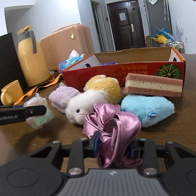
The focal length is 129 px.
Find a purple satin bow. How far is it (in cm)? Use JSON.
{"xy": [113, 125], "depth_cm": 11.9}
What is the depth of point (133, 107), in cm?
18.8
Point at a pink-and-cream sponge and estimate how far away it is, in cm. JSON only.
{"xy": [153, 85], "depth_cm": 20.1}
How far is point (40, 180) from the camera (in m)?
0.044
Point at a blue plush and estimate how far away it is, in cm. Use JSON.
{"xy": [147, 108], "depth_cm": 17.7}
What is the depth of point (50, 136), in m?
0.214
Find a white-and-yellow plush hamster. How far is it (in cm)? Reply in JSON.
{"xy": [94, 98], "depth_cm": 21.7}
